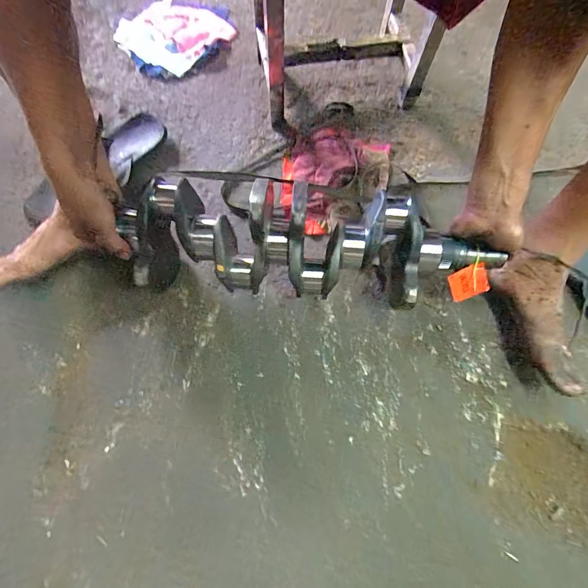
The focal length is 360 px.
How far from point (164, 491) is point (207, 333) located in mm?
224

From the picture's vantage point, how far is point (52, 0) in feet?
1.14

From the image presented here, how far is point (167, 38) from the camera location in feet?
2.44

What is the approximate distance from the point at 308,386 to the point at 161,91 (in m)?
0.65

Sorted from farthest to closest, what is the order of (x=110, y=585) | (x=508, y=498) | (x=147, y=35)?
(x=147, y=35) → (x=508, y=498) → (x=110, y=585)

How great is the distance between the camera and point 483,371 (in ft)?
1.80

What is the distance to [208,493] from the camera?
495 mm

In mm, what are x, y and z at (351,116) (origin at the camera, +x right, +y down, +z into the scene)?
(111, -345, 699)

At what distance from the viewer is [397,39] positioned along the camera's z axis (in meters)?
0.68

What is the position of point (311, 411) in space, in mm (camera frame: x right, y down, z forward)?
(25, 172, 528)

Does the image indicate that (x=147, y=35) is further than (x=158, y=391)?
Yes

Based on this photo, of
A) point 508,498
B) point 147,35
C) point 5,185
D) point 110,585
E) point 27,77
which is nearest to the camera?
point 27,77

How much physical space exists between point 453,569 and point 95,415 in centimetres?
53.8

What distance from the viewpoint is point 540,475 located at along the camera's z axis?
0.52 m

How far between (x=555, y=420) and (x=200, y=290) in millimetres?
570

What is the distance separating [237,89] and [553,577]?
0.95 metres

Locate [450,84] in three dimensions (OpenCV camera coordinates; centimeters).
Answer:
(33.9, -45.6, 78.3)

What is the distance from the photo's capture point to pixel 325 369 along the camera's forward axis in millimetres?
545

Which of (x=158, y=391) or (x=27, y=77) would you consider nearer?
(x=27, y=77)

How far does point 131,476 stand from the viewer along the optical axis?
0.50 m

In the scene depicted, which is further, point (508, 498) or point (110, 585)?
point (508, 498)

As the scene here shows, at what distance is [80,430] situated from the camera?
52.1 centimetres

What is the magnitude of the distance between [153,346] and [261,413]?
0.20 meters
